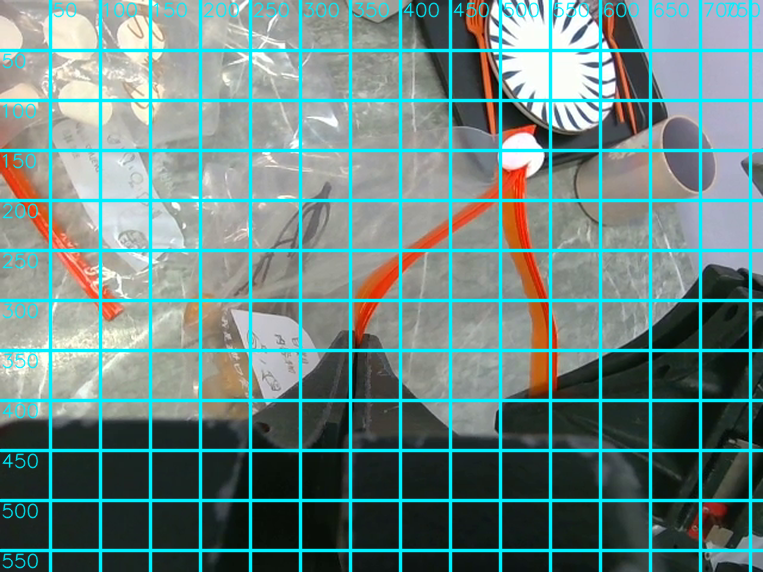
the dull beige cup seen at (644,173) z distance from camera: 47.8cm
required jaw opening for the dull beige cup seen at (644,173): 7.9cm
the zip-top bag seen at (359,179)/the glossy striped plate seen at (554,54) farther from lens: the glossy striped plate
